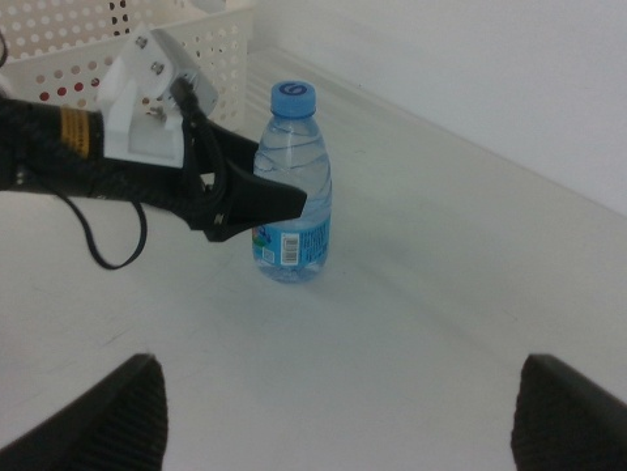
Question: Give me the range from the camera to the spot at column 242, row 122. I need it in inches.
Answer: ~27.8 inches.

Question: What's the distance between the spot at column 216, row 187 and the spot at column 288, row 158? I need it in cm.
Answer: ~7.6 centimeters.

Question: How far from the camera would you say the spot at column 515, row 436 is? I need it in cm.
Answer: ~11.9 centimeters.

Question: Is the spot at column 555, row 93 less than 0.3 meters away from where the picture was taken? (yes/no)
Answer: No.

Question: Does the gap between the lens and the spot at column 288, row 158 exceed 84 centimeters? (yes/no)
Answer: No.

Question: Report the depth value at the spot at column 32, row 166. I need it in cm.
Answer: ~34.2 centimeters.

